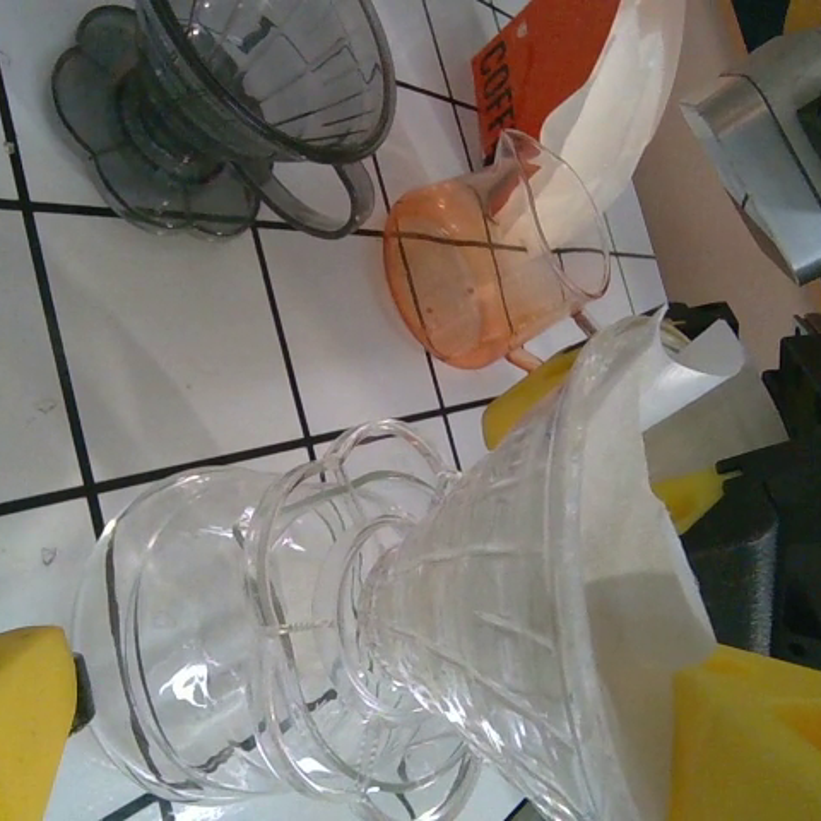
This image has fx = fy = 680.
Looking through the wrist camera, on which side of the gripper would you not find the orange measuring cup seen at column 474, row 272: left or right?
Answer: Left
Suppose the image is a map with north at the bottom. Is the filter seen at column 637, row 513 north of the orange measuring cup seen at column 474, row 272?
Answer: Yes
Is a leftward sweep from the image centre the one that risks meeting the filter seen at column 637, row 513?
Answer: No
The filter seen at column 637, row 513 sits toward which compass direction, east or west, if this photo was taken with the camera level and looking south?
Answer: West
